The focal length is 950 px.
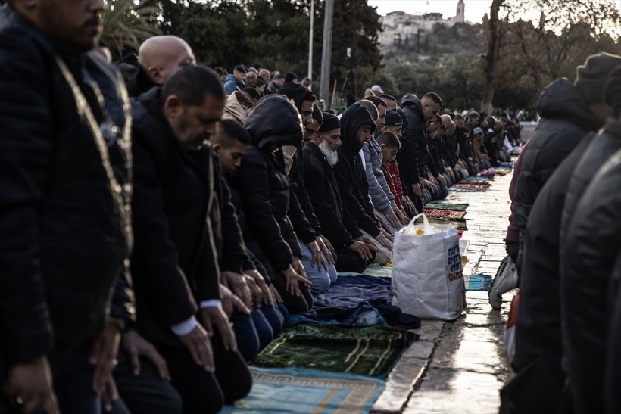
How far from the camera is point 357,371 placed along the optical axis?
19.2ft

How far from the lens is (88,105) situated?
320 centimetres

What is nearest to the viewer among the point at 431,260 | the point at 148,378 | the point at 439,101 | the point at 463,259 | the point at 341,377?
the point at 148,378

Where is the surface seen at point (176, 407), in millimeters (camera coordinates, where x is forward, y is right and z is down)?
(4285, -605, 904)

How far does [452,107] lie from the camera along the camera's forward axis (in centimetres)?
7006

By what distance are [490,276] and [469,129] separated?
15.3m

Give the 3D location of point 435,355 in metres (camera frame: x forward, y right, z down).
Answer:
(6.33, 0.83, 0.99)

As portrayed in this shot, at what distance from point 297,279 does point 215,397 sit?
252 centimetres

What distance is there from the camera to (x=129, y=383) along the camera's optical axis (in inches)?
163

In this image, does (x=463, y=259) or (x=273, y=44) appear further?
(x=273, y=44)

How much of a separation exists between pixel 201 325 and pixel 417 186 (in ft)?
28.2

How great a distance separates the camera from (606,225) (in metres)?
2.59

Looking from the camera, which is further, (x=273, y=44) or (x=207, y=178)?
(x=273, y=44)

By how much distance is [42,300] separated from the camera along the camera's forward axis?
108 inches

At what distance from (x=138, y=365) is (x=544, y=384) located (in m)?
1.75

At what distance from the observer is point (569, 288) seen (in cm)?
284

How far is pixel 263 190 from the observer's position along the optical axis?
6645 mm

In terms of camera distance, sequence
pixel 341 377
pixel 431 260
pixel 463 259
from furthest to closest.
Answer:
pixel 463 259 > pixel 431 260 > pixel 341 377

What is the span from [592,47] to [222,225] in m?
44.6

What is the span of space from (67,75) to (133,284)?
148cm

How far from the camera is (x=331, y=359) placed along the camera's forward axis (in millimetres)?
6109

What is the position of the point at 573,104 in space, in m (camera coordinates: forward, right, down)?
(5.71, 1.58, -0.62)

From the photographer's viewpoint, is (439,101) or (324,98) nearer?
(439,101)
